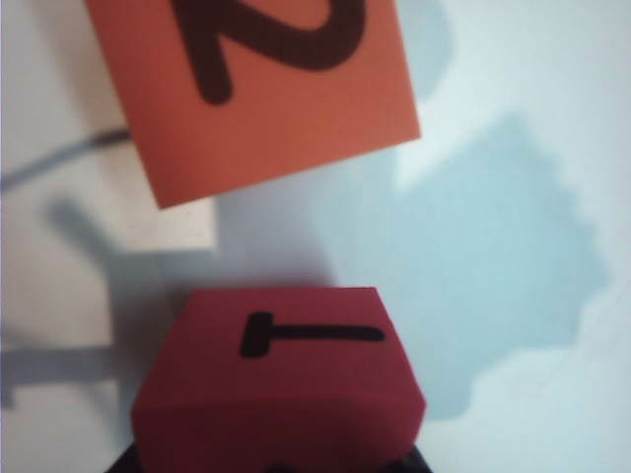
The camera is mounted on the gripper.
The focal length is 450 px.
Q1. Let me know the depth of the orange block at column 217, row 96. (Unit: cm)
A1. 8.0

